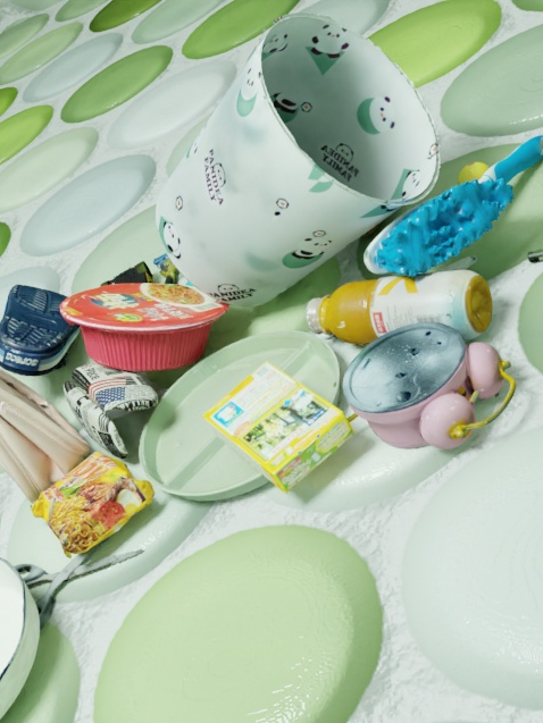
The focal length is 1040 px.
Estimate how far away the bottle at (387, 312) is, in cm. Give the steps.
Edges: (305, 313), (492, 303)
Physical size ≈ 18.7 cm
Size in pixels = √((492 − 305)² + (313 − 303)²) = 187 px
Depth = focal length × physical size / size in pixels = 1040 × 18.7 / 187 = 104.0 cm
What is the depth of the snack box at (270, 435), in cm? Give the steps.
Edges: (239, 383), (322, 462)
Physical size ≈ 10.8 cm
Size in pixels = √((322 − 239)² + (462 − 383)²) = 115 px
Depth = focal length × physical size / size in pixels = 1040 × 10.8 / 115 = 97.7 cm
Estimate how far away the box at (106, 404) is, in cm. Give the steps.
Edges: (75, 368), (151, 410)
Physical size ≈ 9.6 cm
Size in pixels = √((151 − 75)² + (410 − 368)²) = 87 px
Depth = focal length × physical size / size in pixels = 1040 × 9.6 / 87 = 114.8 cm
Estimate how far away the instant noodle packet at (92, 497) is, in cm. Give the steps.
Edges: (62, 549), (149, 481)
Physical size ≈ 11.2 cm
Size in pixels = √((149 − 62)² + (549 − 481)²) = 110 px
Depth = focal length × physical size / size in pixels = 1040 × 11.2 / 110 = 105.9 cm
